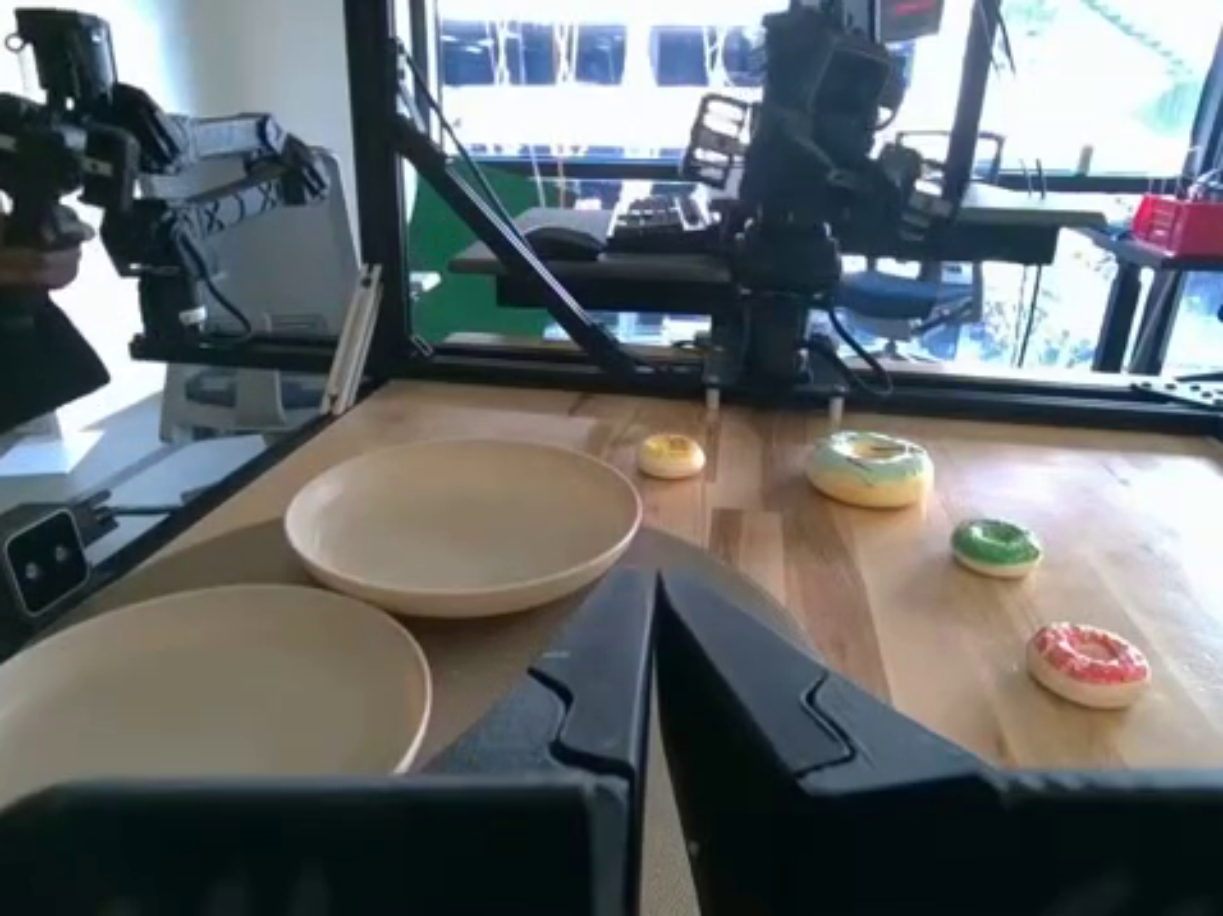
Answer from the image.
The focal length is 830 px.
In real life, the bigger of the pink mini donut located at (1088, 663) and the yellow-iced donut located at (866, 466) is the yellow-iced donut.
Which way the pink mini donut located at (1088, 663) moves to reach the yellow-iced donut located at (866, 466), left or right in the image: left.
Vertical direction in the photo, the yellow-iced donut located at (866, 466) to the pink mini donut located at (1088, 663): down.
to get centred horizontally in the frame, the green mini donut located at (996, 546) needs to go left.
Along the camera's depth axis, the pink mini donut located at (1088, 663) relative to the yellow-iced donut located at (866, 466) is closer.
